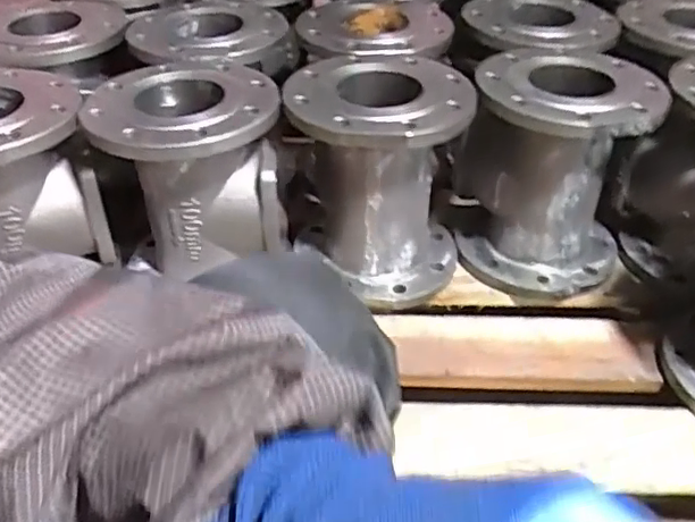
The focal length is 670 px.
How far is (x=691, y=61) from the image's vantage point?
2.573 ft

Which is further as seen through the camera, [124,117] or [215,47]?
[215,47]

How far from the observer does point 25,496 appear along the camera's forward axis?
225 millimetres

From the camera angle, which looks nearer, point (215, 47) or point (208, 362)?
point (208, 362)

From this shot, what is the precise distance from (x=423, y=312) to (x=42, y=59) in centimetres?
55.8

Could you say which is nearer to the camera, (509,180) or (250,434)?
(250,434)

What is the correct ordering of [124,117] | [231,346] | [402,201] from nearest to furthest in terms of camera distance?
1. [231,346]
2. [124,117]
3. [402,201]

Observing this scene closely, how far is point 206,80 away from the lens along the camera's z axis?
0.771m

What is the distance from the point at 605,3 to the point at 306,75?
45.8 centimetres

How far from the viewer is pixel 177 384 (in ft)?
0.796

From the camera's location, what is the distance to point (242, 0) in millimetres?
976

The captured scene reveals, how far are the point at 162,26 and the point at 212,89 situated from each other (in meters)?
0.176

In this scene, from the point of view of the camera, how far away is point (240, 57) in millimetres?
820

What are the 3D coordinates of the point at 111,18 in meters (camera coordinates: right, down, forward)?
(-0.341, -0.351, 0.969)

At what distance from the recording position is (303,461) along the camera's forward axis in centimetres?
21.2

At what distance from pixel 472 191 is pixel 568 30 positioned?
0.235 meters

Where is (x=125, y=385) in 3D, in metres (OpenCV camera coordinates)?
(-0.076, 0.043, 0.230)

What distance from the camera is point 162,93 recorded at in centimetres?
74.9

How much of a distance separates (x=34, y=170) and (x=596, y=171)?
64.9cm

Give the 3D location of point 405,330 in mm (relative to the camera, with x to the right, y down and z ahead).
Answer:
(70, 83, 796)

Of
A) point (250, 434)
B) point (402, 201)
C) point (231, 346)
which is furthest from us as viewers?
point (402, 201)

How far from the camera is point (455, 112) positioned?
0.690 metres

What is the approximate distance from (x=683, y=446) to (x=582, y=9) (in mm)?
584
